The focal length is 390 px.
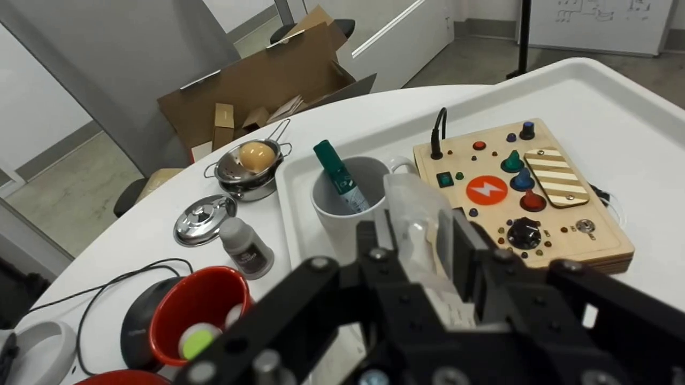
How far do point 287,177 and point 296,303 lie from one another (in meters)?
0.454

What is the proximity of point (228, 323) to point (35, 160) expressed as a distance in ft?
9.589

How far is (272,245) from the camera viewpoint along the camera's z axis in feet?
1.619

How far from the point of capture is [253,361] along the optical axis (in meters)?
0.083

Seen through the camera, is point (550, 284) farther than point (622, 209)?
No

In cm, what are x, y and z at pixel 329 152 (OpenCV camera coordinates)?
(-1.2, -3.8, 37.9)

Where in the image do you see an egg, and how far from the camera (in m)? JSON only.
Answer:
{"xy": [249, 165], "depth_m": 0.558}

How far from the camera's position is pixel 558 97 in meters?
0.530

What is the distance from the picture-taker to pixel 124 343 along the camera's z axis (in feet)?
1.375

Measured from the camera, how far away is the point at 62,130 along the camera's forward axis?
2663 millimetres

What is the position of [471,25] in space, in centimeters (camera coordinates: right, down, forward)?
(75.4, -97.7, 229.3)

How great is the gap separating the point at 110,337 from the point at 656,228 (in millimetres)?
585

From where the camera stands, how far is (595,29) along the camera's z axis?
70.77 inches

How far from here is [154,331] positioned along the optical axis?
0.339 metres

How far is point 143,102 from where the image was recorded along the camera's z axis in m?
0.887

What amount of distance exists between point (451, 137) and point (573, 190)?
187 mm

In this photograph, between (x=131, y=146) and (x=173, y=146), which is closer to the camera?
(x=131, y=146)

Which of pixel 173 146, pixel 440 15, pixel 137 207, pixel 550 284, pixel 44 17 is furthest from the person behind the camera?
pixel 440 15
